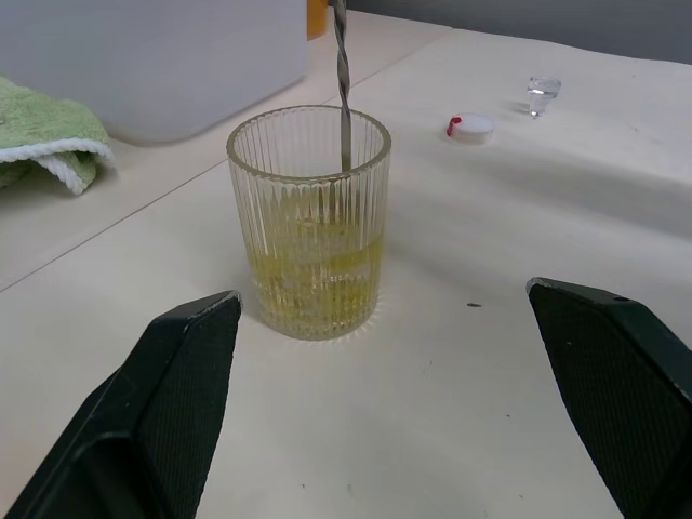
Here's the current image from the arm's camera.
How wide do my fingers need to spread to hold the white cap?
roughly 4.0 cm
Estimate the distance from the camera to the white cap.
roughly 36.9 cm
